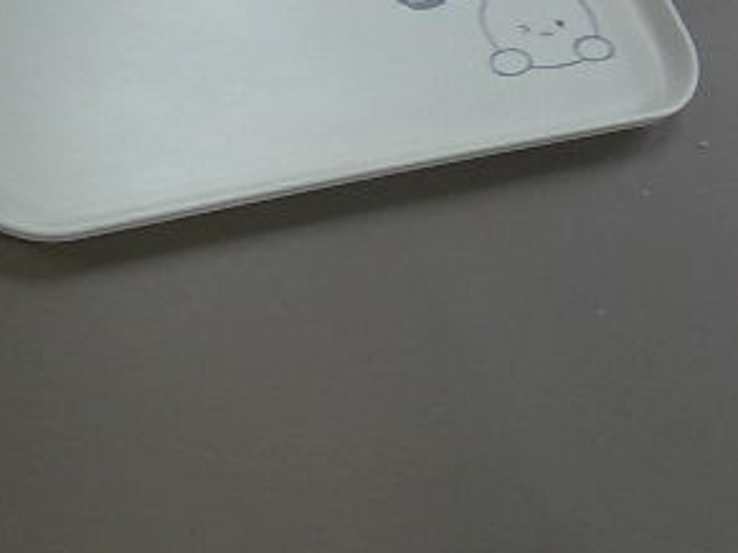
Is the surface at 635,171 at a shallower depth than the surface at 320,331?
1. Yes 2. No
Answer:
2
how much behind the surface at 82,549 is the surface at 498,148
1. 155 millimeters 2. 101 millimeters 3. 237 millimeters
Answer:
2
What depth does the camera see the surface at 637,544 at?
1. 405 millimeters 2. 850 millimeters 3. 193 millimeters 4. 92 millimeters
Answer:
1
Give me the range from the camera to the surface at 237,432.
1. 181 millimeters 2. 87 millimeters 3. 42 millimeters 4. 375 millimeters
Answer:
4
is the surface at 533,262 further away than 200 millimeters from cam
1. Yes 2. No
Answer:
1
